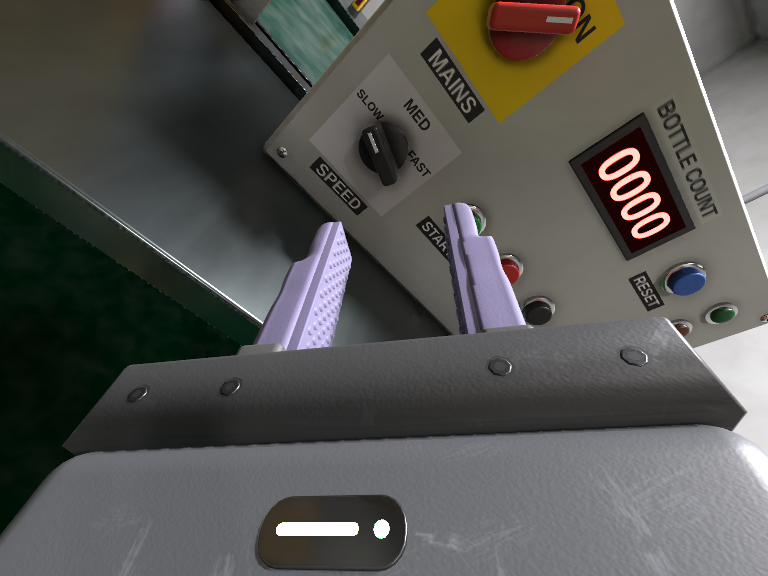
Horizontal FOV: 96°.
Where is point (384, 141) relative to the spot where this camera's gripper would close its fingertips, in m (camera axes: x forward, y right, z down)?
(0.064, -0.004, -0.068)

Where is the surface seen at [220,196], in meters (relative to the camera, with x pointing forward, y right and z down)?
(0.203, -0.096, -0.054)

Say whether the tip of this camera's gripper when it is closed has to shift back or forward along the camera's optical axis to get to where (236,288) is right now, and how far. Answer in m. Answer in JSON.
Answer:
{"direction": "forward", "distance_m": 0.028}

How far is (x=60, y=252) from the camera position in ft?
2.61

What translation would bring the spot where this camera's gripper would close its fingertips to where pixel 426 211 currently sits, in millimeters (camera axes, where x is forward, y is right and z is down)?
(113, 28, -35)

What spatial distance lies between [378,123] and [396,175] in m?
0.03

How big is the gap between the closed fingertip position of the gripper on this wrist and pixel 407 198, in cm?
11.7

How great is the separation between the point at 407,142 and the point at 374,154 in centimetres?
2.7

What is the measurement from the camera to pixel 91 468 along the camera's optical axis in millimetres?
58

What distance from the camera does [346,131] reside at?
9.21 inches

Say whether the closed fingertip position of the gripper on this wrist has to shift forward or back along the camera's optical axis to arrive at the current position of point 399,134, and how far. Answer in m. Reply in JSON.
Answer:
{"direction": "forward", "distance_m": 0.072}

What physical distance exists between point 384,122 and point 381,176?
0.03 meters

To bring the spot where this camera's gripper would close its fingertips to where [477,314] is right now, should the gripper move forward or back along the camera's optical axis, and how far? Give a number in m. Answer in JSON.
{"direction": "back", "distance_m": 0.064}

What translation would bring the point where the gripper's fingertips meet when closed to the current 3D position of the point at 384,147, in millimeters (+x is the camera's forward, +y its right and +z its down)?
(62, -4, -63)

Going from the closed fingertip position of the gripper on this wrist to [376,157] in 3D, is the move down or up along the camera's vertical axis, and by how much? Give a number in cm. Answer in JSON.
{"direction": "up", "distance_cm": 5.8}

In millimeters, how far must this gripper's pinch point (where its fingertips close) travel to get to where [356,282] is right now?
121

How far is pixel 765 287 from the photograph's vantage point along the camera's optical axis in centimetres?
27.0

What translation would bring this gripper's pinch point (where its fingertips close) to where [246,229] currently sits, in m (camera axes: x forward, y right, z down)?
(0.055, -0.087, -0.011)

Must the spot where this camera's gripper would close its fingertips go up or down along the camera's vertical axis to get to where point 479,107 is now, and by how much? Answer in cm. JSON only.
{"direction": "up", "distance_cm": 8.9}

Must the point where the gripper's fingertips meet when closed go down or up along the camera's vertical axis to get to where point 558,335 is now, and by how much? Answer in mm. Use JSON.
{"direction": "down", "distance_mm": 32}
